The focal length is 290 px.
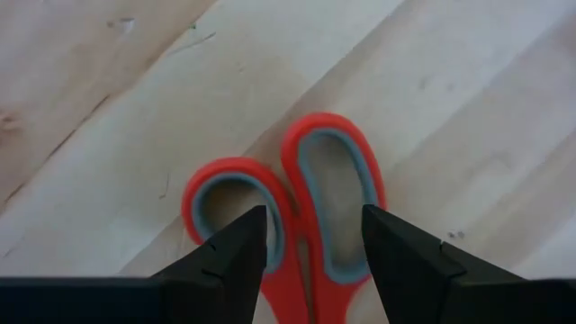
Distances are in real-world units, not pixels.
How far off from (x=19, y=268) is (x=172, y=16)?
0.372ft

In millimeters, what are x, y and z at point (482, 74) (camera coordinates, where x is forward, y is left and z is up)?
(116, -77, 36)

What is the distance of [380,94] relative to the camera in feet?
0.371

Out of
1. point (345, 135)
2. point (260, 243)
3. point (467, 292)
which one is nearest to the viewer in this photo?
point (467, 292)

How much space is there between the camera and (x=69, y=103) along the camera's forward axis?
0.333ft

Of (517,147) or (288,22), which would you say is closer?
(288,22)

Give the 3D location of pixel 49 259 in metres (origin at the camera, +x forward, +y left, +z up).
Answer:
(0.113, 0.095, -0.037)

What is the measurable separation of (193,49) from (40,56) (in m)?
0.051

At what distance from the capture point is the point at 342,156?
0.113 metres

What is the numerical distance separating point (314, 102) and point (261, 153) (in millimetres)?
28

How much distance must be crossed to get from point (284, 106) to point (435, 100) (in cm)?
6.0

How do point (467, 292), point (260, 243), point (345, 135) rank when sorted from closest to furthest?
point (467, 292) < point (260, 243) < point (345, 135)

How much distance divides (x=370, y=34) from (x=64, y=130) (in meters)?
0.116

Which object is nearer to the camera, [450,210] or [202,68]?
[202,68]

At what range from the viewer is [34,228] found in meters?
0.110

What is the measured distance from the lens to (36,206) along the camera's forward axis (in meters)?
0.108

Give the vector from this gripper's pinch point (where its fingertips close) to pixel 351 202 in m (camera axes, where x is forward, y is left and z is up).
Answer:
(0.008, -0.014, 0.004)

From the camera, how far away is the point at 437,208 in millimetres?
127

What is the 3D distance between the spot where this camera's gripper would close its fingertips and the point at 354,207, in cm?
1.8

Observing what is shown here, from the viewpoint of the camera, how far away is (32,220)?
0.109 meters

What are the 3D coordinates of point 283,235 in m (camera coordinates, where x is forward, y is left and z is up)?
(0.113, 0.003, -0.027)

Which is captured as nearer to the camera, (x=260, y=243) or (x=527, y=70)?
(x=260, y=243)

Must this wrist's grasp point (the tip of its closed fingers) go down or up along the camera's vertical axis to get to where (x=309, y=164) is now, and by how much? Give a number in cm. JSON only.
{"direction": "up", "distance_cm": 1.9}

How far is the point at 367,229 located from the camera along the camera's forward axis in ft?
0.335

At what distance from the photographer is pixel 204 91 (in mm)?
106

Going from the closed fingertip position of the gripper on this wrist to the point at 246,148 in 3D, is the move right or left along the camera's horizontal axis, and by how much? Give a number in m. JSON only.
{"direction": "left", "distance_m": 0.027}
